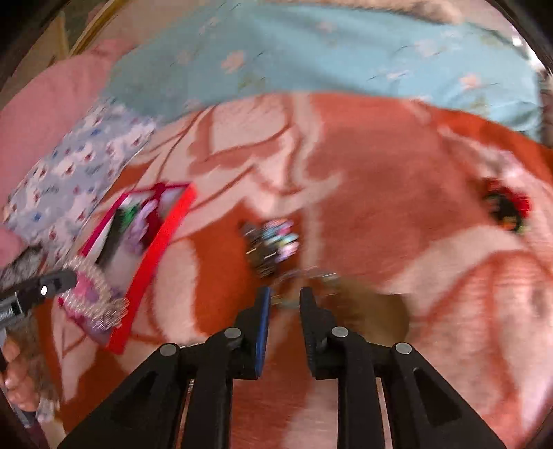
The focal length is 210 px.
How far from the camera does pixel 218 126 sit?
0.447 metres

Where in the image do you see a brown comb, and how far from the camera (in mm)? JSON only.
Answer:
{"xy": [377, 313], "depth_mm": 137}

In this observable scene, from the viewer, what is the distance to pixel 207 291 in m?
0.233

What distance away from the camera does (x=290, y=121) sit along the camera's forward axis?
395 millimetres

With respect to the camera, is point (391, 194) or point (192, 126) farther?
point (192, 126)

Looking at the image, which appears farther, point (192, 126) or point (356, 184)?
point (192, 126)

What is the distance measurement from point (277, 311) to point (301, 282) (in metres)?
0.039

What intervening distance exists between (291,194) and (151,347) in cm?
28.3

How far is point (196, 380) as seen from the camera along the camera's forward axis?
0.053 meters

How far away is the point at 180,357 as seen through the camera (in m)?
0.065

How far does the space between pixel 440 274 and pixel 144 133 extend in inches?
30.69

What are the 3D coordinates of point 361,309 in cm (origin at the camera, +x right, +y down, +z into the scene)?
(6.0, 5.4, 14.4)

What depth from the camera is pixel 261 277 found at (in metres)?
0.238

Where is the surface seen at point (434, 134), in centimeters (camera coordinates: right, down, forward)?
(29.3, -19.7, 29.4)

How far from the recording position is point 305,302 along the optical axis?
101mm

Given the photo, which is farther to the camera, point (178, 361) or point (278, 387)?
point (278, 387)

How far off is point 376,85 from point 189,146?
457mm

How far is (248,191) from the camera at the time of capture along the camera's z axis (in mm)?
329
